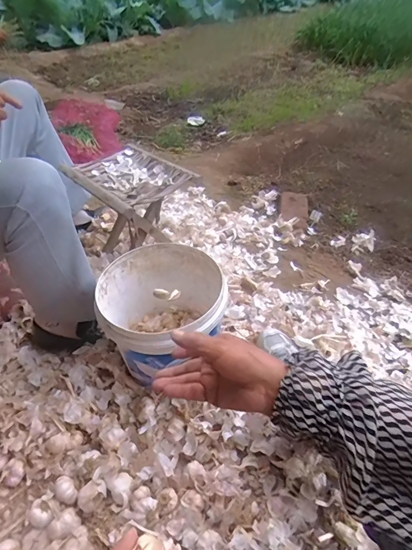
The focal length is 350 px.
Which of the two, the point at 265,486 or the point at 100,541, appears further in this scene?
the point at 265,486

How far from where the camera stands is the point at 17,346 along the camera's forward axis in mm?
916

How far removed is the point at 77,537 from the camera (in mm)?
605

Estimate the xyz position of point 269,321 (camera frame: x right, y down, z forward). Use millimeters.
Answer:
(164, 121, 922)

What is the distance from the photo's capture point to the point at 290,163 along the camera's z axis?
4.929 ft

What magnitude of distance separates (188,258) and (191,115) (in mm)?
1670

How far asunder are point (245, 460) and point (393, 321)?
1.830 feet

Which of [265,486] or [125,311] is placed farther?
[125,311]

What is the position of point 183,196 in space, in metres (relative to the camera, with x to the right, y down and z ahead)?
(-0.087, -0.303, 1.365)

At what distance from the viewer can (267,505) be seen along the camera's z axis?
636 millimetres

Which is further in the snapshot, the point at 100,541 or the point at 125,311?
the point at 125,311

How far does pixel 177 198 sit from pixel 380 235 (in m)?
0.815

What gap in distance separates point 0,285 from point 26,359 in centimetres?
21.7

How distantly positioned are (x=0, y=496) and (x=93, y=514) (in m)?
0.193

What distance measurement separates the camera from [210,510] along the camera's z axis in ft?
2.062

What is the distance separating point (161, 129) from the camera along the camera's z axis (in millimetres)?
2072

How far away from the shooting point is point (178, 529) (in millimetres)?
607

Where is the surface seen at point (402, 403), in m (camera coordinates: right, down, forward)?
(0.175, 0.114, 0.314)

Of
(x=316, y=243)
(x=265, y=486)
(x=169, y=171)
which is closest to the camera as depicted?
(x=265, y=486)

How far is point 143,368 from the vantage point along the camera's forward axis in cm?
72.5

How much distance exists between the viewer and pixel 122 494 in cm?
63.9

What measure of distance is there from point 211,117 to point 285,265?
142.9 centimetres

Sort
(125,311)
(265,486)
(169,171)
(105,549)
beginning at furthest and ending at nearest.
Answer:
(169,171) → (125,311) → (265,486) → (105,549)
